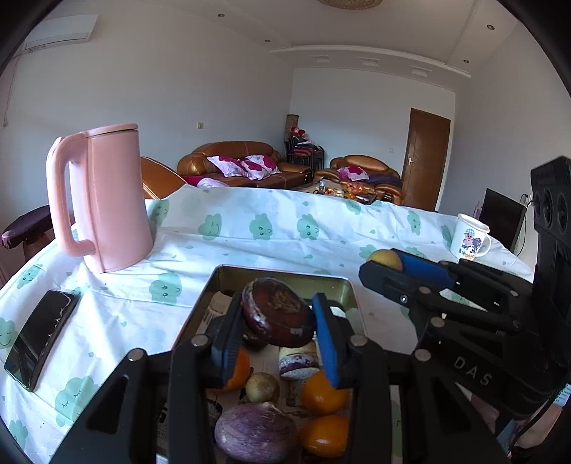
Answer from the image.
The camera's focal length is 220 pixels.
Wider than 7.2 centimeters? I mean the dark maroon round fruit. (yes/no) no
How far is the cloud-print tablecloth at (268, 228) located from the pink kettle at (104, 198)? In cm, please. about 30 centimeters
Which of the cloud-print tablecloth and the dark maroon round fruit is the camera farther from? the cloud-print tablecloth
